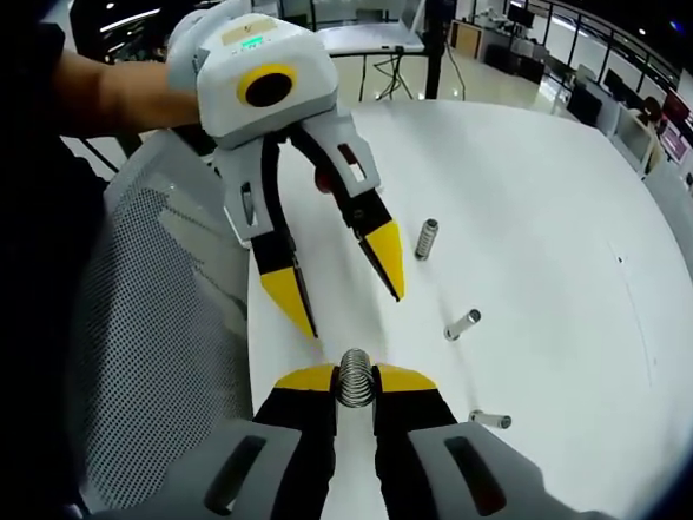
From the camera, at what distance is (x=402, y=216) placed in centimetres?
29.9

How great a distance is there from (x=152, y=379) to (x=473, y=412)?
0.927ft

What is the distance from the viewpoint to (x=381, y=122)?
0.420 m

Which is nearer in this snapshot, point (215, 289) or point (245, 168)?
point (245, 168)

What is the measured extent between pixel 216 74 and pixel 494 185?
0.374 meters

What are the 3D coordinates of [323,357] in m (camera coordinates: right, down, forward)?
(-0.021, 0.091, 0.220)

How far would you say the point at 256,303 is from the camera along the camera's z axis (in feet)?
0.834

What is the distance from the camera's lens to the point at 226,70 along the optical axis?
0.071 m

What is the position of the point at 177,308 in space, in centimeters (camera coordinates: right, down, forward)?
(-16.1, 4.6, 19.6)

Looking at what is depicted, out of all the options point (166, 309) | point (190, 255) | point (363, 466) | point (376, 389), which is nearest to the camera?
point (376, 389)

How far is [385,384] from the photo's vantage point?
88 mm

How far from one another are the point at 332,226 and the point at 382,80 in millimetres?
2336

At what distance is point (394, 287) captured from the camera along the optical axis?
15.0 cm

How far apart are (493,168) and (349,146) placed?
0.325 m

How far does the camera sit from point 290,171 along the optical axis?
36.2 cm

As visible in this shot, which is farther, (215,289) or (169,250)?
(215,289)

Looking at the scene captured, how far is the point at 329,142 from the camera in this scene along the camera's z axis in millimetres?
137
